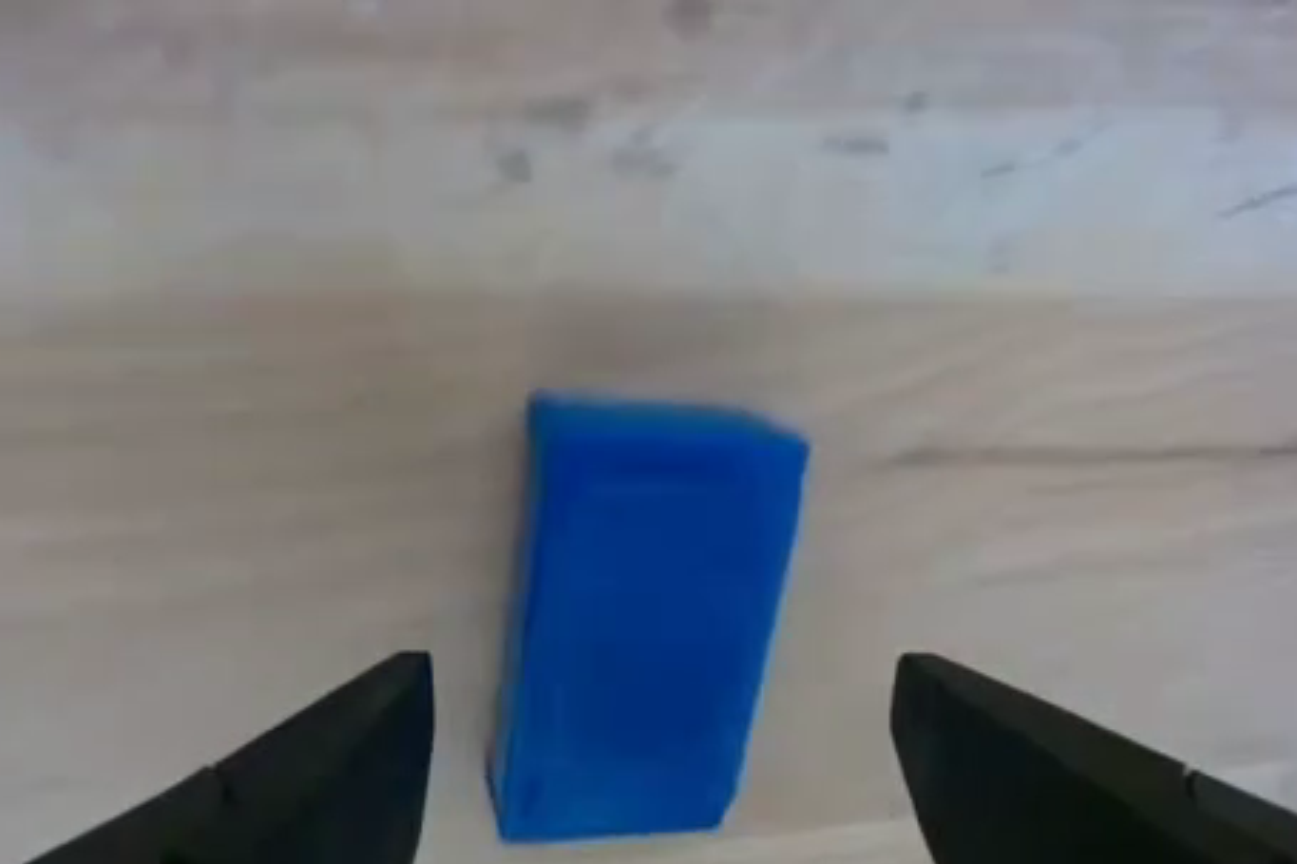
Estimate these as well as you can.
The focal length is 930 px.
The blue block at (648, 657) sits 5 inches from the camera.
